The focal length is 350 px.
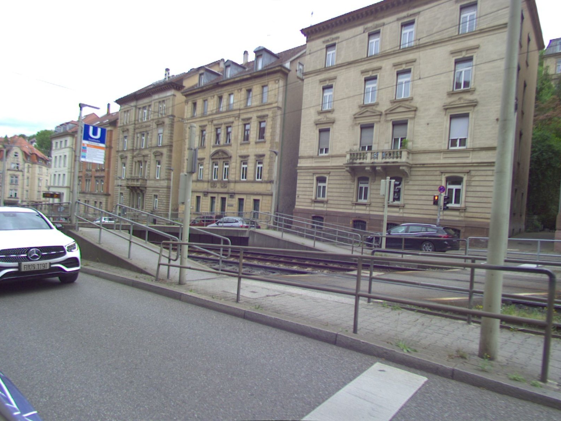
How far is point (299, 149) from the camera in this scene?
28867mm

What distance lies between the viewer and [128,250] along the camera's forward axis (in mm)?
9557

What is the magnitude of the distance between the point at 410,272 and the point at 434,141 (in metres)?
14.6

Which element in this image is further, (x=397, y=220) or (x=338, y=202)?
(x=338, y=202)

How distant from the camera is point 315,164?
27.7m

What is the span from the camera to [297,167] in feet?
94.6

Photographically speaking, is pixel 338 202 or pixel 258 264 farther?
pixel 338 202

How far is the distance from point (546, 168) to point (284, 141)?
73.4 feet

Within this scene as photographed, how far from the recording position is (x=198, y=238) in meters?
20.6

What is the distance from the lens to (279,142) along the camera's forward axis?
3122cm

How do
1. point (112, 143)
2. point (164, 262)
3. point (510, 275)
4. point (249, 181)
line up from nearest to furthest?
point (164, 262) < point (510, 275) < point (249, 181) < point (112, 143)

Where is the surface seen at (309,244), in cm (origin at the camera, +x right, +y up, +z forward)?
(126, -147, 1541)

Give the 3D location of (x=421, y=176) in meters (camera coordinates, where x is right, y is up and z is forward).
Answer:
(8.96, 2.09, 22.22)

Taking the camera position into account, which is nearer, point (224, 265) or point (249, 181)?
point (224, 265)

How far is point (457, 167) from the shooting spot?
822 inches

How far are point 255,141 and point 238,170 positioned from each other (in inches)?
129

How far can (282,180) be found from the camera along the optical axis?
31.8 m

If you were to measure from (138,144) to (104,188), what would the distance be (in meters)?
11.3

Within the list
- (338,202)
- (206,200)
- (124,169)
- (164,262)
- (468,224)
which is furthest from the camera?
(124,169)

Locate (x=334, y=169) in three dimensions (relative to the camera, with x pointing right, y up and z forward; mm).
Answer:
(4081, 3004, 26494)

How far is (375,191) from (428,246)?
8.20m

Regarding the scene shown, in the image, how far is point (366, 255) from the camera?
47.2 feet

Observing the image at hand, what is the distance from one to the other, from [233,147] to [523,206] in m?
25.2
